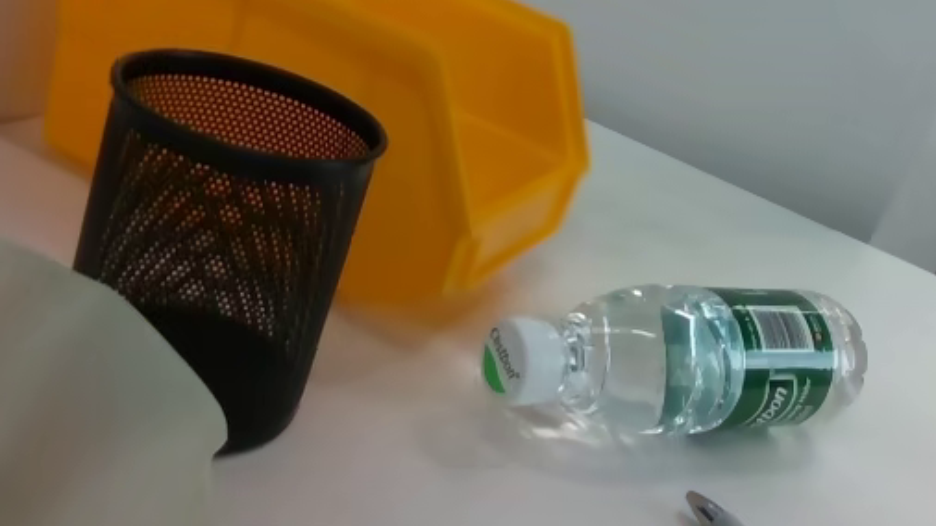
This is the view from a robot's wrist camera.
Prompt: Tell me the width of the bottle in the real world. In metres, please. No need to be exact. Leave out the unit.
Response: 0.06

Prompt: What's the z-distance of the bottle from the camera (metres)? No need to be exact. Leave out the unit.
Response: 0.43

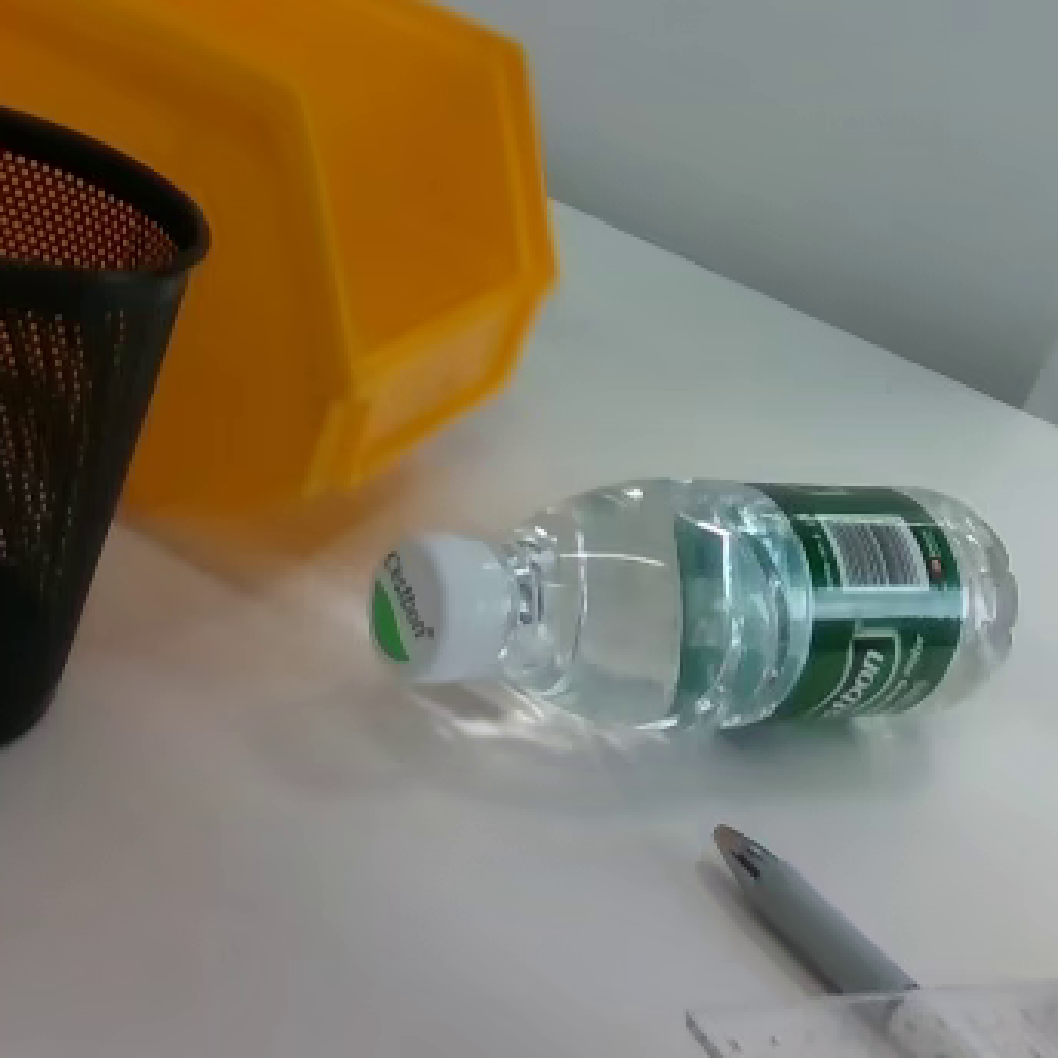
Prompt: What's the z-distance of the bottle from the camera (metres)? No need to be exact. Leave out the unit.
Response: 0.43

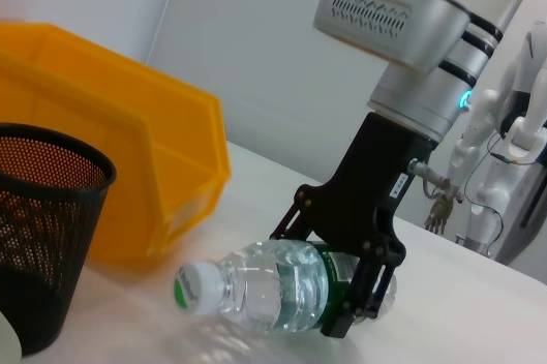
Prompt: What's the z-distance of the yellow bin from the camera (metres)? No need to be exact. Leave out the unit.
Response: 0.44

